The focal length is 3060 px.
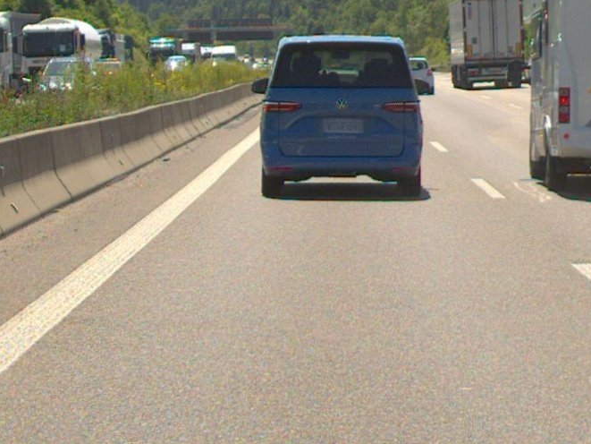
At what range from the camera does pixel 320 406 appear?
44.7 ft

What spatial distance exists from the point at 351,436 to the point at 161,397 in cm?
171

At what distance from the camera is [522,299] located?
1997 centimetres

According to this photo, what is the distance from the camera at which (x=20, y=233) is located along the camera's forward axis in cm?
2595

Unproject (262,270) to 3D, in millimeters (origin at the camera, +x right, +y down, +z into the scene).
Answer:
(-237, 354, 22322)

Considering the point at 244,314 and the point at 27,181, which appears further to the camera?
the point at 27,181

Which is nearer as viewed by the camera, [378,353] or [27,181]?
[378,353]

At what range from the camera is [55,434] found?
12.6m

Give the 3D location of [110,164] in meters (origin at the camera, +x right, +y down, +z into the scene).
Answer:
(-2.24, -0.70, 37.10)

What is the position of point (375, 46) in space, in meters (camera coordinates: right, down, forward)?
(0.89, -1.92, 33.88)

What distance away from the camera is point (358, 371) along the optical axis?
15284mm

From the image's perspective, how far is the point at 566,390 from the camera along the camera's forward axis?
47.4ft

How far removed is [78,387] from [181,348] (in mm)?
1858

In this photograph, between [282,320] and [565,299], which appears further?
[565,299]

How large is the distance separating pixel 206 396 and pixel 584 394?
5.78 ft

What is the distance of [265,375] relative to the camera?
14971 millimetres

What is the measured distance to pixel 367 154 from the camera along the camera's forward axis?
111ft

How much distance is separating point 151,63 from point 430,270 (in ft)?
102

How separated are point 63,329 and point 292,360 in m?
2.18

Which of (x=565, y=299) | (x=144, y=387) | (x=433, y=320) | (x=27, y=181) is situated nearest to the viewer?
(x=144, y=387)

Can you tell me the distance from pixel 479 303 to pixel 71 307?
2602 millimetres

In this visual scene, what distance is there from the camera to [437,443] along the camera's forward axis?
40.6 feet

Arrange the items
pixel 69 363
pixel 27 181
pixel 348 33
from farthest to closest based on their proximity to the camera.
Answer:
1. pixel 348 33
2. pixel 27 181
3. pixel 69 363
